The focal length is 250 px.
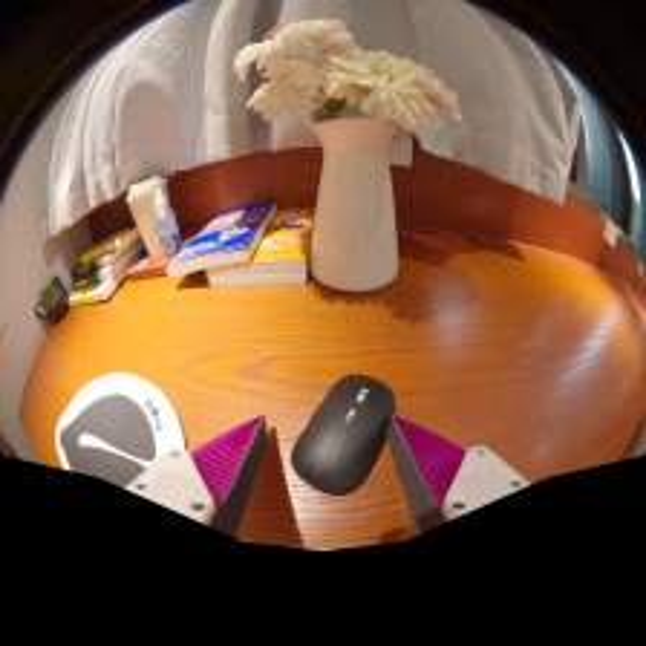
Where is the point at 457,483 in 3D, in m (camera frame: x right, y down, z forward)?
(0.052, 0.063, 0.073)

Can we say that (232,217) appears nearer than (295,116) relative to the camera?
No

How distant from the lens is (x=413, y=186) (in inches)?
16.86

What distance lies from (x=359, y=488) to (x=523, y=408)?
18.9 cm

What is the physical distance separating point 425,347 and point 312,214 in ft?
1.064

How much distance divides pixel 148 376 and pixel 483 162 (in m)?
0.543

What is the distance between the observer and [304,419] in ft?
0.682

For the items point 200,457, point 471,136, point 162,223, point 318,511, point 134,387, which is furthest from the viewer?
point 162,223

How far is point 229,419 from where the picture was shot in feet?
0.680

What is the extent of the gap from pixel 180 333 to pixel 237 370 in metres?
0.113

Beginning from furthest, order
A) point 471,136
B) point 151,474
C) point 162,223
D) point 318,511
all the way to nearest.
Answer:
point 162,223, point 471,136, point 318,511, point 151,474

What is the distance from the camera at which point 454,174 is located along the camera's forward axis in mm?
398

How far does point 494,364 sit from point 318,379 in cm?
19.8

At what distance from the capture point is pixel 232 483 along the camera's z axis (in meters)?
0.082

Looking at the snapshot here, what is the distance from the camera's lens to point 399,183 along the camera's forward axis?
1.402 feet

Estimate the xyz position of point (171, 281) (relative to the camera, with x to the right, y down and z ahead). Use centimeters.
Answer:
(-27.1, -7.3, 38.7)

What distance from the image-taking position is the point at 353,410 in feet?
0.578

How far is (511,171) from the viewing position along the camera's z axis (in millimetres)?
230

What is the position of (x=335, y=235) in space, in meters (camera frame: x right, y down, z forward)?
(0.015, -0.105, 0.292)

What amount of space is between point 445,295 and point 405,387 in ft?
0.555

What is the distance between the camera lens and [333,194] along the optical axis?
26.8 centimetres

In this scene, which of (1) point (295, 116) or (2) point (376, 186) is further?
(1) point (295, 116)

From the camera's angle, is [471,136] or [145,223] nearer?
[471,136]
